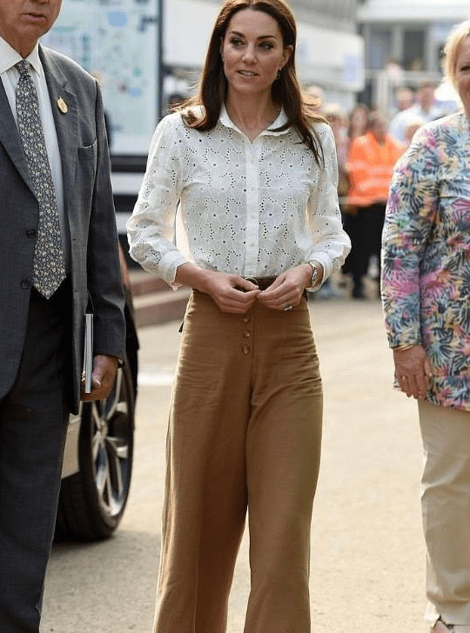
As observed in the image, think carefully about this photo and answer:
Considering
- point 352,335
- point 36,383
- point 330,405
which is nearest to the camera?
point 36,383

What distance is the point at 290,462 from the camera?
4739mm

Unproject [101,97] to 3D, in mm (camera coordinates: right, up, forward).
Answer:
(-356, 583, 4554)

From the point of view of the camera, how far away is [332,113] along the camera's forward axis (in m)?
19.3

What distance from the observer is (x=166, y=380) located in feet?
40.8

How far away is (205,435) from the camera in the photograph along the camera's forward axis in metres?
4.78

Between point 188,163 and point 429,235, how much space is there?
1145 mm

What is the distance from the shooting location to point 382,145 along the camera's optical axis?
1992 cm

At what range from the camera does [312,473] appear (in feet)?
15.7

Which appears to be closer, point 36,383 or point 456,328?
point 36,383

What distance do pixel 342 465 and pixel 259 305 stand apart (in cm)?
453

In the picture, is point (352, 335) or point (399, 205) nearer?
point (399, 205)

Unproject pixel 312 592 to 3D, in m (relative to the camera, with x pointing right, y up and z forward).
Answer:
(0.30, -1.05, 6.46)

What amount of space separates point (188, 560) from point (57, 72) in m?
1.41

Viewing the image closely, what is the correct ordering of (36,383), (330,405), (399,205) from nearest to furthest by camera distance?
(36,383) → (399,205) → (330,405)

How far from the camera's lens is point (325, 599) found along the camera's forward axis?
637 centimetres

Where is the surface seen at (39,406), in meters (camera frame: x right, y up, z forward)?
(-0.49, -0.23, 4.28)

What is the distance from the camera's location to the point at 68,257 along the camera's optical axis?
4303 millimetres

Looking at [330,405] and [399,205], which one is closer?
[399,205]

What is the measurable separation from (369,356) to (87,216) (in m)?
9.85

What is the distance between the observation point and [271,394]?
15.6 ft

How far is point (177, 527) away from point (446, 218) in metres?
1.49

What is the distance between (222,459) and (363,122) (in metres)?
16.3
